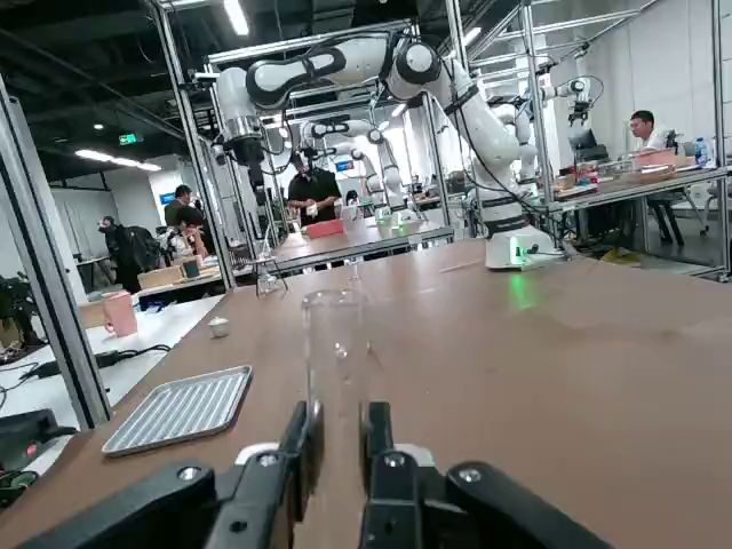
**Quick check: how far is pixel (111,365) from pixel (243,71)?
A. 0.506 metres B. 0.870 metres**
B

**Which has the larger depth value, pixel (397,452) or pixel (431,288)?
A. pixel (397,452) B. pixel (431,288)**
B

**What's the camera's distance to pixel (570,470)?
A. 1.210 metres B. 0.726 metres C. 0.436 metres**
C

**How much distance separates the camera from pixel (243,71)?
A. 0.629 metres B. 1.208 metres C. 0.328 metres D. 2.318 metres**
B

**I'm trying to figure out how much farther back pixel (526,445) is than pixel (349,471). Any idea?
A. 0.354 metres B. 0.501 metres**
A

**Pixel (111,365) is how far from the camera?
A. 1.899 metres B. 0.726 metres C. 3.071 metres D. 1.175 metres**
D

